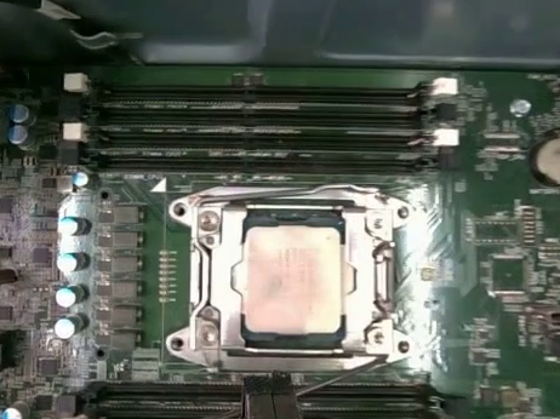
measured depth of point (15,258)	7.6in.
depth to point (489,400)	8.2in.
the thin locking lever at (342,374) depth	7.9in.
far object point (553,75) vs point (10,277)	Point (553,75).
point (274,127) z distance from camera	8.1in.
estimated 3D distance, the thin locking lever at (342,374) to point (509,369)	2.8in.
